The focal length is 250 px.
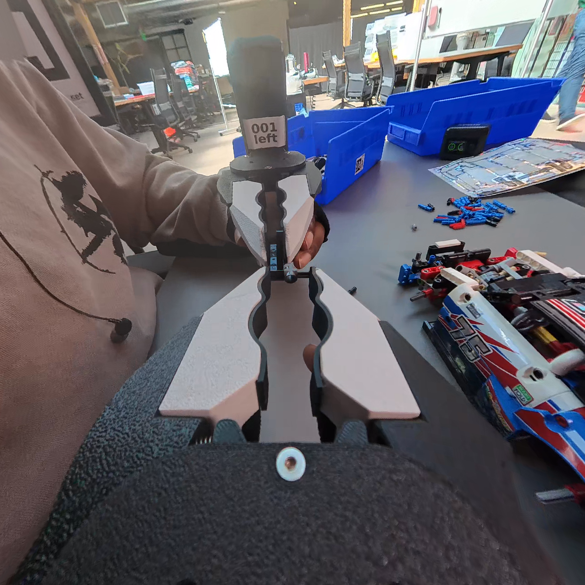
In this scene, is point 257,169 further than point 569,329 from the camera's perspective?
Yes

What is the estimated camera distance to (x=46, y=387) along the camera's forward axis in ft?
0.521

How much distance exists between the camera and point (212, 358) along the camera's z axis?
0.254 feet

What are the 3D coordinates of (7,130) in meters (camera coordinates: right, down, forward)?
(-0.236, -0.134, 0.203)

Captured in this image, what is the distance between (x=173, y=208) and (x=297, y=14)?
7039mm

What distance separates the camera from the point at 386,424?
6.1 centimetres

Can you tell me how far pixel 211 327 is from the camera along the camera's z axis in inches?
3.53

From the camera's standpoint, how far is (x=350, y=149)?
0.429m

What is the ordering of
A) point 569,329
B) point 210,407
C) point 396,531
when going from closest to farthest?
1. point 396,531
2. point 210,407
3. point 569,329

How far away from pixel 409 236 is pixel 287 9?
23.000 ft

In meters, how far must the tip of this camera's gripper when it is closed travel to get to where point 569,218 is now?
0.402

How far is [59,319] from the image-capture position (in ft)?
0.580

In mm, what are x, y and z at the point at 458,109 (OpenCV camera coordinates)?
(337, -373, 500)

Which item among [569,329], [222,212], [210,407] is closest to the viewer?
[210,407]

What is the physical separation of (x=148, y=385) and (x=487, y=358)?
0.644 feet

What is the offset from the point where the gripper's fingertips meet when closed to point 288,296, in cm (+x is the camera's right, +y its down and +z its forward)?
(-0.4, 1.9, 12.4)

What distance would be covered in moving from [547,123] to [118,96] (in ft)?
18.924

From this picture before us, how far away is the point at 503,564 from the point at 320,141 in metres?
0.741

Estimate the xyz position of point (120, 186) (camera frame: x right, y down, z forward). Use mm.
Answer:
(-217, -133, 309)

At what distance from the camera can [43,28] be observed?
0.469m

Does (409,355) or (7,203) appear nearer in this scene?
(409,355)

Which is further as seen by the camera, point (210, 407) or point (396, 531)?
point (210, 407)

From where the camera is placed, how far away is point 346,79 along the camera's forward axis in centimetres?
398.7

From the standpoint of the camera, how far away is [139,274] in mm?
307

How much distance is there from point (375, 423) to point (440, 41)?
436.1 cm

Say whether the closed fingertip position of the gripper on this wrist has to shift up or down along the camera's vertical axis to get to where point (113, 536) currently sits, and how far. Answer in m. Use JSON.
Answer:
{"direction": "down", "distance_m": 0.055}

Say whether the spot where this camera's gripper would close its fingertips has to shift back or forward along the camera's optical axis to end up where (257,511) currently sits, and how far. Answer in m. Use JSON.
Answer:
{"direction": "back", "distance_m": 0.109}
